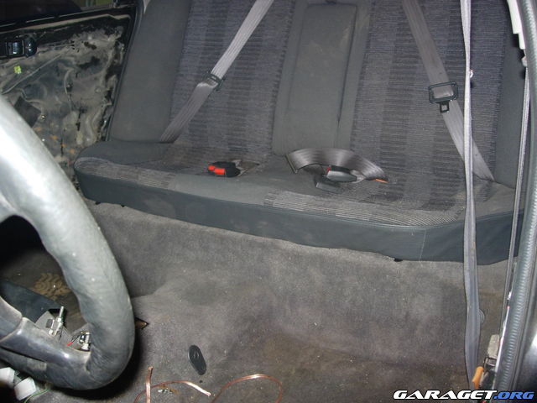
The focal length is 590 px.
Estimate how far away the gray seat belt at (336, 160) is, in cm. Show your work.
Opposite edges: (286, 156), (383, 170)
Physical size: about 24.5 cm
Apparent size = sqrt((383 - 286)^2 + (170 - 156)^2) = 98 px
Depth = focal length * physical size / apparent size = 590 * 24.5 / 98 = 147.5 cm
